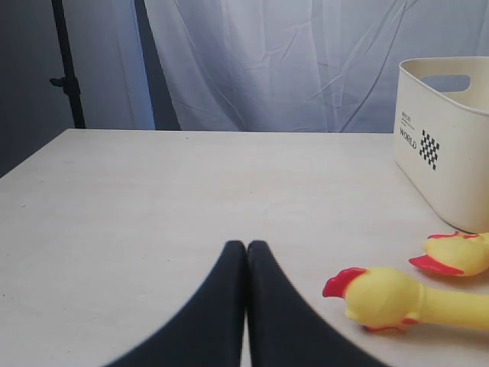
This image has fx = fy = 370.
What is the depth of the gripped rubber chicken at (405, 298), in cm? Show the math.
True size ≈ 4.5 cm
Edges: (405, 274), (406, 329)
Apparent size = √((406 − 405)² + (329 − 274)²) = 55 px
Depth = focal length × true size / apparent size = 370 × 4.5 / 55 = 30.3 cm
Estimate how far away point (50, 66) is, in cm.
93.2
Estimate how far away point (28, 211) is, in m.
0.497
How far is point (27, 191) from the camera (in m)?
0.542
